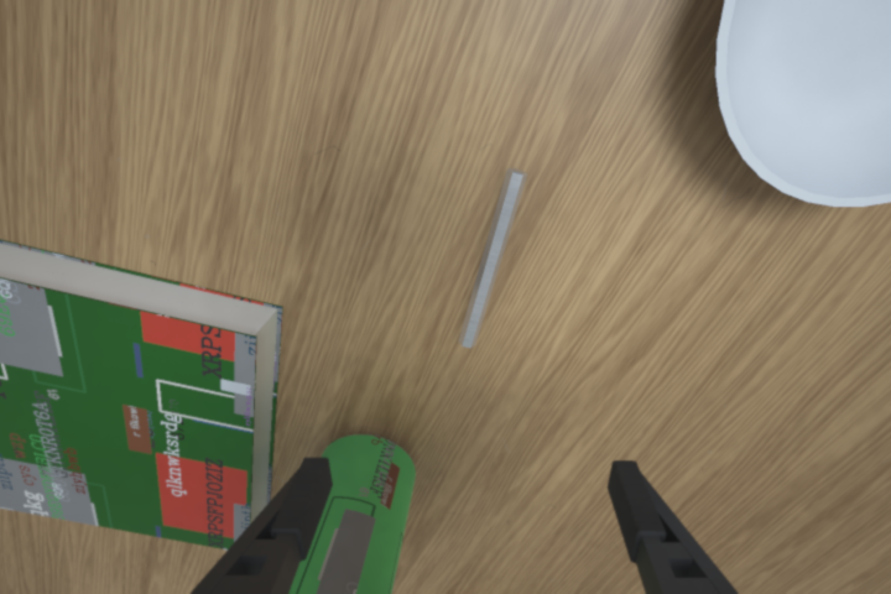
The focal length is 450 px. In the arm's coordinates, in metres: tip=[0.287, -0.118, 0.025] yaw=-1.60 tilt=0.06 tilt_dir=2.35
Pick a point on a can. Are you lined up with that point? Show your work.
Can: at (360, 519)
Where the gripper would land: (483, 288)
Gap right in the picture ≈ -0.050 m
Gap up in the picture ≈ -0.093 m
Picture right, in the arm's axes = (cos(yaw), sin(yaw)) = (cos(-1.60), sin(-1.60)) = (-0.029, -1.000)
Picture up, in the arm's axes = (-sin(yaw), cos(yaw)) = (1.000, -0.029)
Move = gap right * picture right + gap up * picture up = -0.050 * (-0.029, -1.000) + (-0.093) * (1.000, -0.029) = (-0.092, 0.053) m
New position = tip + move = (0.287, -0.118) + (-0.092, 0.053) = (0.195, -0.065) m
Length of the move = sqrt((-0.092)^2 + 0.053^2) = 0.106 m
Lined up (within 0.02 m)? 0.106 >= 0.02, so no
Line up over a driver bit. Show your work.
Driver bit: at (493, 255)
Where the gripper would land: (483, 288)
Gap right in the picture ≈ 0.004 m
Gap up in the picture ≈ 0.016 m
Picture right, in the arm's axes = (cos(yaw), sin(yaw)) = (cos(-1.60), sin(-1.60)) = (-0.029, -1.000)
Picture up, in the arm's axes = (-sin(yaw), cos(yaw)) = (1.000, -0.029)
Move = gap right * picture right + gap up * picture up = 0.004 * (-0.029, -1.000) + 0.016 * (1.000, -0.029) = (0.016, -0.004) m
New position = tip + move = (0.287, -0.118) + (0.016, -0.004) = (0.303, -0.122) m
Length of the move = sqrt(0.016^2 + (-0.004)^2) = 0.016 m
Lined up before moving (within 0.02 m)? 0.016 < 0.02, so yes
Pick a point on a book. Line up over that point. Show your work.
Book: at (113, 395)
Where the gripper would land: (483, 288)
Gap right in the picture ≈ -0.166 m
Gap up in the picture ≈ -0.052 m
Picture right, in the arm's axes = (cos(yaw), sin(yaw)) = (cos(-1.60), sin(-1.60)) = (-0.029, -1.000)
Picture up, in the arm's axes = (-sin(yaw), cos(yaw)) = (1.000, -0.029)
Move = gap right * picture right + gap up * picture up = -0.166 * (-0.029, -1.000) + (-0.052) * (1.000, -0.029) = (-0.047, 0.168) m
New position = tip + move = (0.287, -0.118) + (-0.047, 0.168) = (0.240, 0.050) m
Length of the move = sqrt((-0.047)^2 + 0.168^2) = 0.174 m
Lined up before moving (within 0.02 m)? 0.174 >= 0.02, so no
